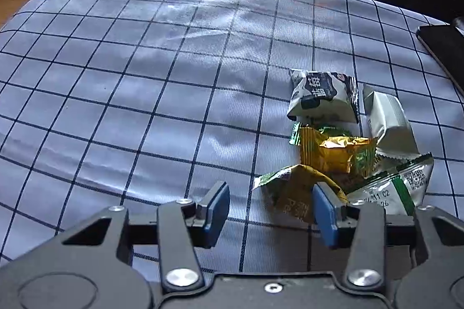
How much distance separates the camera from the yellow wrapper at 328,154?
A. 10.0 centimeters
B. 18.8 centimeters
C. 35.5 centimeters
B.

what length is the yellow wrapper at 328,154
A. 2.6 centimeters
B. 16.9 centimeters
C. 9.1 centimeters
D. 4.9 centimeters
D.

